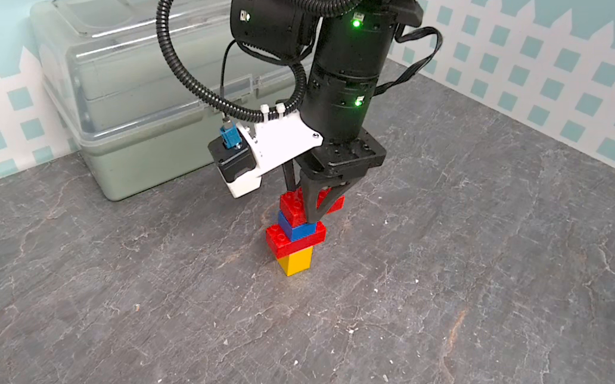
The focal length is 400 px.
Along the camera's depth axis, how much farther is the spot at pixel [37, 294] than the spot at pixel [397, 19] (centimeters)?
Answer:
approximately 9.5 centimeters
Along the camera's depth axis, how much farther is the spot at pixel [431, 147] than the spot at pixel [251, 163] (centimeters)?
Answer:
approximately 35.4 centimeters
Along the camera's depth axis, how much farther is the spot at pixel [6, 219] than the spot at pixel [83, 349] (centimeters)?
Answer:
approximately 11.8 centimeters
